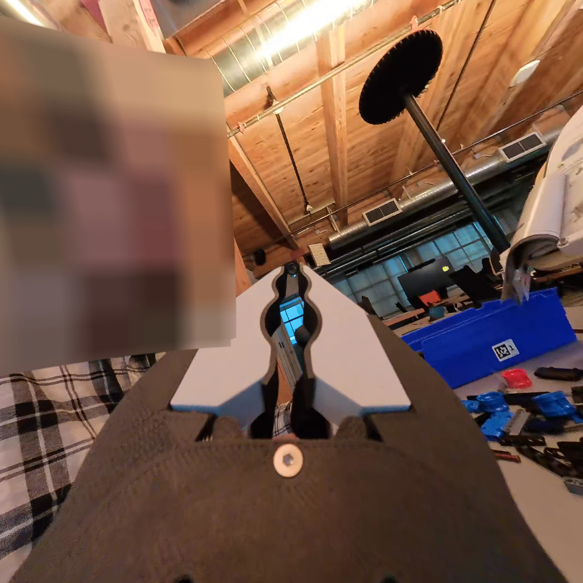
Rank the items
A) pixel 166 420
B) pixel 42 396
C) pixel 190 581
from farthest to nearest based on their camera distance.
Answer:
pixel 42 396, pixel 166 420, pixel 190 581

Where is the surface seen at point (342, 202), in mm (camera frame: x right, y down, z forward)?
(956, -1681, 4599)

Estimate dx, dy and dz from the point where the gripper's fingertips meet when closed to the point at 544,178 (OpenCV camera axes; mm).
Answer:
(387, -158, 222)

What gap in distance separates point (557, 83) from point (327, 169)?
12.798 ft

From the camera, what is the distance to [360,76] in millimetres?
2789

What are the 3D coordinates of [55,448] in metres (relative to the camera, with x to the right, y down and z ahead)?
(-0.185, 0.123, 0.192)

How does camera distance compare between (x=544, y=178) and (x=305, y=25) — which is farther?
(x=305, y=25)

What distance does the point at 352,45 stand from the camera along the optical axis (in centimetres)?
243.1

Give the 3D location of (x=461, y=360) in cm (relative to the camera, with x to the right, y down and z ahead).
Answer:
(32.5, 13.2, 46.8)

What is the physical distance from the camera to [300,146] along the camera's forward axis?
3.415 metres

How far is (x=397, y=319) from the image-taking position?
1.947 metres

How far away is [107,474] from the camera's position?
0.165 feet

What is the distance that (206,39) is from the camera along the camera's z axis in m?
1.799

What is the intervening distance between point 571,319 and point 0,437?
38.19 inches

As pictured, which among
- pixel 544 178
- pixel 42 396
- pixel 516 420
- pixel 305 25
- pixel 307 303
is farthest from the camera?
pixel 305 25

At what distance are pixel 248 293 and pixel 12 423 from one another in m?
0.222

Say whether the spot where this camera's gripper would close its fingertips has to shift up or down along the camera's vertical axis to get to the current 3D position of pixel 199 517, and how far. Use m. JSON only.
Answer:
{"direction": "down", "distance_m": 0.054}

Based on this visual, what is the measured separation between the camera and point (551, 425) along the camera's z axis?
26.0cm

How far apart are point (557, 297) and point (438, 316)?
1.076m

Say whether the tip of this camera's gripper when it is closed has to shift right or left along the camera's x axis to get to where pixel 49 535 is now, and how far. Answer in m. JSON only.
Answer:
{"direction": "left", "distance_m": 0.043}

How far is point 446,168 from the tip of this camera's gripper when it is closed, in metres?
1.305

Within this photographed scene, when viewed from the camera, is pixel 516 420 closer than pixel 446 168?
Yes

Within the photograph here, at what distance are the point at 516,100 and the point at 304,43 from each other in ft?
16.775

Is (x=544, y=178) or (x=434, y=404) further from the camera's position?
(x=544, y=178)

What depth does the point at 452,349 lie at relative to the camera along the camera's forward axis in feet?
1.543

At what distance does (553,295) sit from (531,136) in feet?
20.498

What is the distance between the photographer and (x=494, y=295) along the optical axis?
2.333 m
